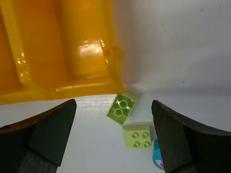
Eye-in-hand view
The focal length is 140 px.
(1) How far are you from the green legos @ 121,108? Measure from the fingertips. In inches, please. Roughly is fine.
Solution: 3 inches.
